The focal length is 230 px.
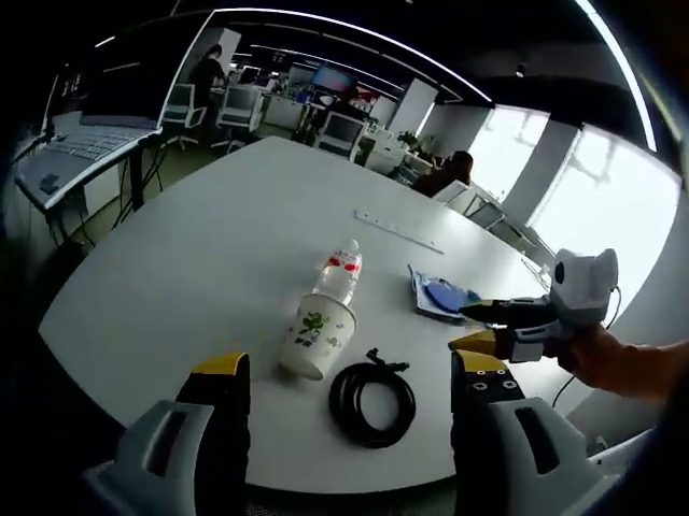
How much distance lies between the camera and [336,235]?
48.2cm

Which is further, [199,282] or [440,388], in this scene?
[440,388]

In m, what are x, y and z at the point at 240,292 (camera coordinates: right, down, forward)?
(-0.147, 0.050, 0.277)

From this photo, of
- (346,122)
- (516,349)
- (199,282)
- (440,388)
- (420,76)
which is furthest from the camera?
(420,76)

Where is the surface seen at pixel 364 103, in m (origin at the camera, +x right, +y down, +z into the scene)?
(0.385, -4.148, 5.162)

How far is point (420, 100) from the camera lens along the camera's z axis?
4.713m

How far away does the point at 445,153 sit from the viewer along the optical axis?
4793 millimetres

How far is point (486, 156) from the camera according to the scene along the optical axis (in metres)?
3.406

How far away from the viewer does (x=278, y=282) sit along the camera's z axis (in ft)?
1.052

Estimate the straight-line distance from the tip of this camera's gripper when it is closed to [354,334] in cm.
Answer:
18.9

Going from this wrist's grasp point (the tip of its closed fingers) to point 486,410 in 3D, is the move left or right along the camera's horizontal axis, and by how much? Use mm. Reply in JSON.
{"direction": "right", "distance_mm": 51}

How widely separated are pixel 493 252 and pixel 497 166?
3143 millimetres

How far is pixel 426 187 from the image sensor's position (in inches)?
74.98

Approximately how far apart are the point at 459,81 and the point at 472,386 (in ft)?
18.856

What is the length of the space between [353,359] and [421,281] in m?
0.252

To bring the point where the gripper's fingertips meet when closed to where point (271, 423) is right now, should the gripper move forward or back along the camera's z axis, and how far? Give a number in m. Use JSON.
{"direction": "forward", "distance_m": 0.046}

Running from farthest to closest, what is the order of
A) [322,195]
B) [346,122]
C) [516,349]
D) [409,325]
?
[346,122] > [322,195] > [409,325] > [516,349]

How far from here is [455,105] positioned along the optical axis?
466.7cm

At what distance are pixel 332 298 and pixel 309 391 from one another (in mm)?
111

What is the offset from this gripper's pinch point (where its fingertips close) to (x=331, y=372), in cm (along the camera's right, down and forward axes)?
(-2.0, 8.8, 12.0)

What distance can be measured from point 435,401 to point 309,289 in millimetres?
252

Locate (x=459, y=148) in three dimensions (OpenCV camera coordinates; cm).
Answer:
(244.5, -240.9, 426.3)

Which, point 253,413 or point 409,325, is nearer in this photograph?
point 253,413

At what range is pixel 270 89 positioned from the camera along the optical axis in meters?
2.653

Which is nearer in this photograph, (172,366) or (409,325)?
(172,366)

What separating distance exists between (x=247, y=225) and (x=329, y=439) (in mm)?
367

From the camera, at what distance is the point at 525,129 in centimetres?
244.4
